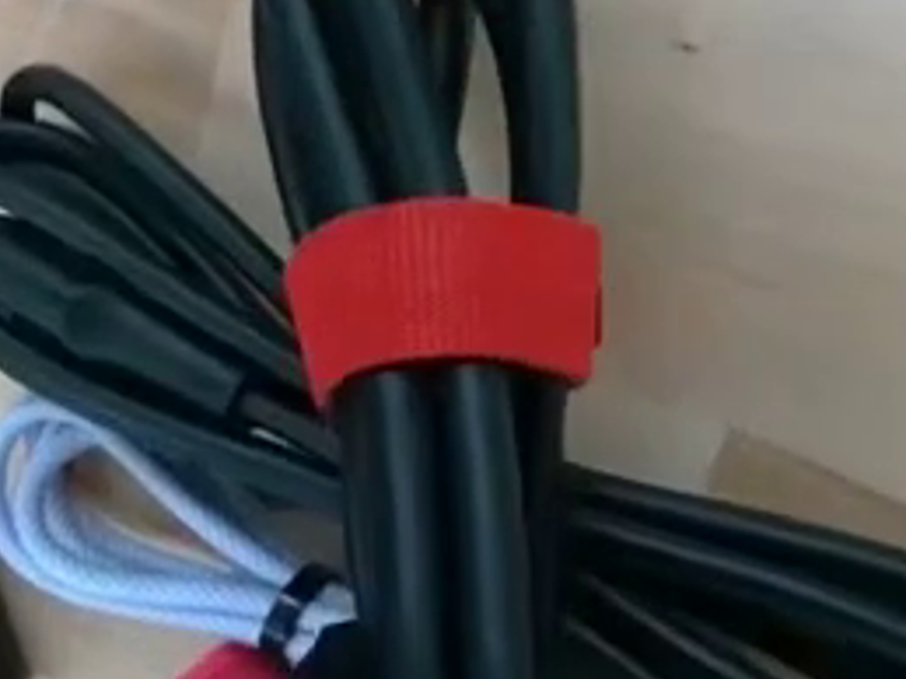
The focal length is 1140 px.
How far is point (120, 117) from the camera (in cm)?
13.2
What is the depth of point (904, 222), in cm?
11.1
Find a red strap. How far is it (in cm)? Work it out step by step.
Position in the image: (442, 292)
Endpoints: (290, 310), (600, 280)
Size in the image = √((600 − 290)² + (310 − 280)²) = 311 px
Actual size ≈ 2.5 cm
Distance from the camera = focal length × actual size ÷ size in the image = 1140 × 2.5 ÷ 311 = 9.2 cm
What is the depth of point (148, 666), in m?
0.17
